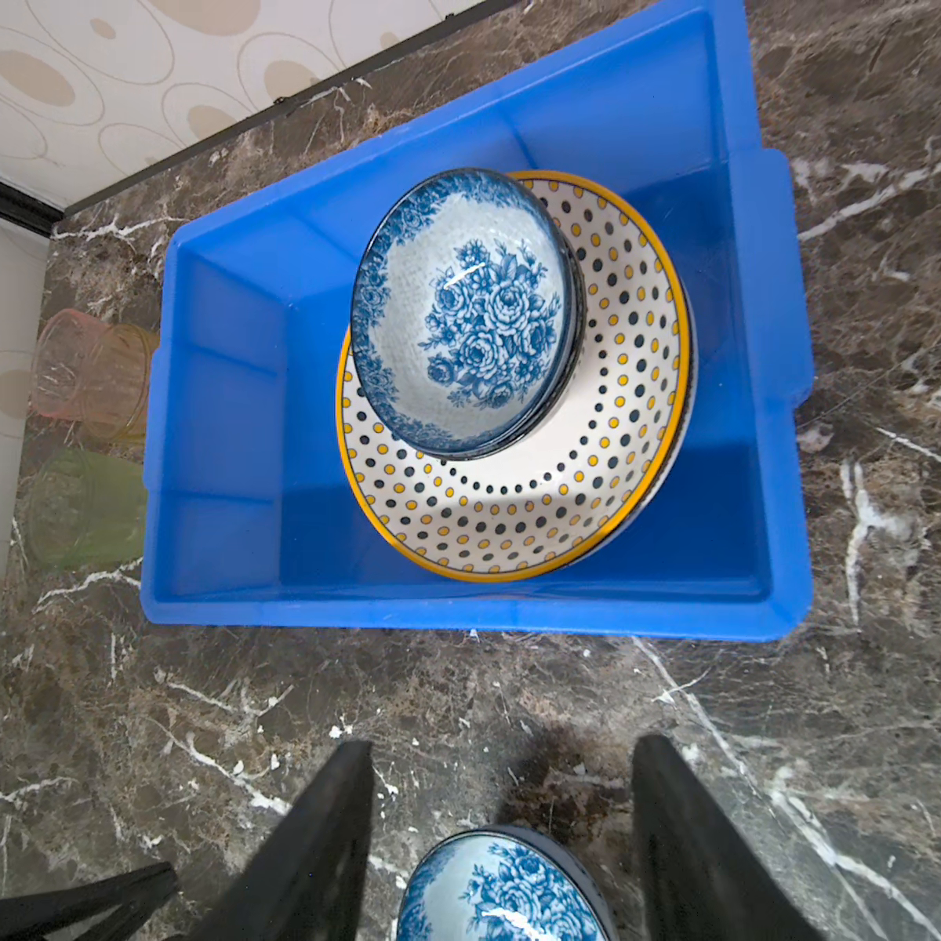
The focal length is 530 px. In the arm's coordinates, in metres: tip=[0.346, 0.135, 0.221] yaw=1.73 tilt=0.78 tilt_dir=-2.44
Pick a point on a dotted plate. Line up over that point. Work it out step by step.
Dotted plate: at (524, 503)
Where the gripper would land: (678, 635)
Error right in the image: about -0.070 m
Error up in the image: about 0.065 m
Image right, in the arm's axes = (cos(yaw), sin(yaw)) = (cos(1.73), sin(1.73)) = (-0.159, 0.987)
Image up, in the arm's axes = (-sin(yaw), cos(yaw)) = (-0.987, -0.159)
Move = error right * image right + error up * image up = -0.070 * (-0.159, 0.987) + 0.065 * (-0.987, -0.159) = (-0.053, -0.079) m
New position = tip + move = (0.346, 0.135) + (-0.053, -0.079) = (0.293, 0.056) m
Distance to move = sqrt((-0.053)^2 + (-0.079)^2) = 0.095 m
Lined up before the move (within 0.02 m)? 0.095 >= 0.02, so no
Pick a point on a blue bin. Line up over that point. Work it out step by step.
Blue bin: at (485, 609)
Where the gripper would land: (678, 635)
Error right in the image: about -0.062 m
Error up in the image: about 0.017 m
Image right, in the arm's axes = (cos(yaw), sin(yaw)) = (cos(1.73), sin(1.73)) = (-0.159, 0.987)
Image up, in the arm's axes = (-sin(yaw), cos(yaw)) = (-0.987, -0.159)
Move = error right * image right + error up * image up = -0.062 * (-0.159, 0.987) + 0.017 * (-0.987, -0.159) = (-0.007, -0.064) m
New position = tip + move = (0.346, 0.135) + (-0.007, -0.064) = (0.339, 0.071) m
Distance to move = sqrt((-0.007)^2 + (-0.064)^2) = 0.064 m
Lined up before the move (within 0.02 m)? 0.064 >= 0.02, so no
